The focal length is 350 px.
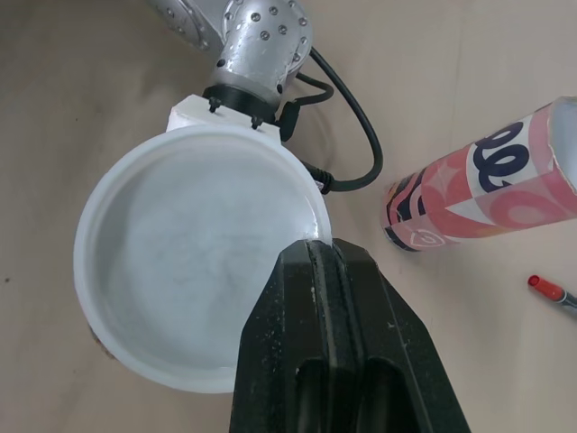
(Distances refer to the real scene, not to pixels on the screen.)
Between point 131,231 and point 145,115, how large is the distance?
0.18 meters

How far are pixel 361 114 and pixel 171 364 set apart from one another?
0.611 ft

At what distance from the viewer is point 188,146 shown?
0.10 meters

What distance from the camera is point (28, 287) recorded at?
7.68 inches

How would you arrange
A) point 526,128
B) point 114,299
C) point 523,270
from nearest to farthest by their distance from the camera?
point 114,299 < point 526,128 < point 523,270

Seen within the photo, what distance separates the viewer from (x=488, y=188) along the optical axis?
0.20 meters

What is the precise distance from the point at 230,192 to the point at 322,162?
0.637 ft

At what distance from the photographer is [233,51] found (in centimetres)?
19.9

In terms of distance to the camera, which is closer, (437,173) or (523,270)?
(437,173)

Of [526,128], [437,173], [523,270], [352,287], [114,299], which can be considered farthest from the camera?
[523,270]

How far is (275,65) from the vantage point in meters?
0.20

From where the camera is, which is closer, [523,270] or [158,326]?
[158,326]

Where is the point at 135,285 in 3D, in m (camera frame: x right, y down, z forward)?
(-0.041, 0.018, 0.093)

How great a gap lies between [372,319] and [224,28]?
0.649 ft

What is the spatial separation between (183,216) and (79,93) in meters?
0.19

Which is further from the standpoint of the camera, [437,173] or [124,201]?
[437,173]

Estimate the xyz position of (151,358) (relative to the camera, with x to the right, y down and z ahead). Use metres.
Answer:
(-0.035, 0.036, 0.089)

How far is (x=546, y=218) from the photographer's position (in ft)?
0.64

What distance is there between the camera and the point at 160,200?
0.10m

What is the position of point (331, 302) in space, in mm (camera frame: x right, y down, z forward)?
(8, 16, 65)

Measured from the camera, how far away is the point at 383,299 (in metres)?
0.07

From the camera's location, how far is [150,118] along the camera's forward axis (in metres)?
0.24

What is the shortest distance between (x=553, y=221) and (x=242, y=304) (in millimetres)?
188
